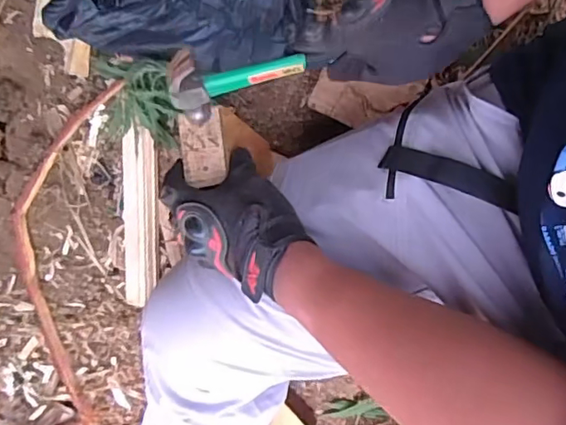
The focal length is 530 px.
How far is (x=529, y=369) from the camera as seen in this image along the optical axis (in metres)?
0.31

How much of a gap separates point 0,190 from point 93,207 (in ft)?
0.39

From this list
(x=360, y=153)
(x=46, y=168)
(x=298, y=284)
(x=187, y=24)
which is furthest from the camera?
(x=46, y=168)

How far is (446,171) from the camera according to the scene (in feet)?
1.35

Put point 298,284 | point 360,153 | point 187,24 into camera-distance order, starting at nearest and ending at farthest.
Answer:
1. point 298,284
2. point 360,153
3. point 187,24

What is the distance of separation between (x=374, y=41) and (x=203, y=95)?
0.17m

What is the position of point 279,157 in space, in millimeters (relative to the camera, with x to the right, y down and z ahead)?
(-3, -72, 680)

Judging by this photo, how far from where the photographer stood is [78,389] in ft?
2.64

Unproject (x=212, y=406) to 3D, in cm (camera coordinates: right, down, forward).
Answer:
(-7.3, 20.4, 60.2)

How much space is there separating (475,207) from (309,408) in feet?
1.63

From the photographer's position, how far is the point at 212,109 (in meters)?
0.52

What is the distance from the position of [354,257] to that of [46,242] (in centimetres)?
48.8

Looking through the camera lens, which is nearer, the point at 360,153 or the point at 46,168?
the point at 360,153

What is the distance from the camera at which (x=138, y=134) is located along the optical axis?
67.8 centimetres

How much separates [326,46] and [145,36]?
297 millimetres

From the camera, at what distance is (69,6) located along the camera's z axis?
0.59 m

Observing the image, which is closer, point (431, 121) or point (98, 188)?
point (431, 121)

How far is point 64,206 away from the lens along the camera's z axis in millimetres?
735

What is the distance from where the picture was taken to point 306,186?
0.49 m

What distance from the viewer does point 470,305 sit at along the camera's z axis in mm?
398

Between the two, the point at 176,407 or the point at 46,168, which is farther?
the point at 46,168

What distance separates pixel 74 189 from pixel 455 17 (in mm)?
548

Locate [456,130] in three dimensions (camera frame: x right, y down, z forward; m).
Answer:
(0.145, -0.069, 0.431)
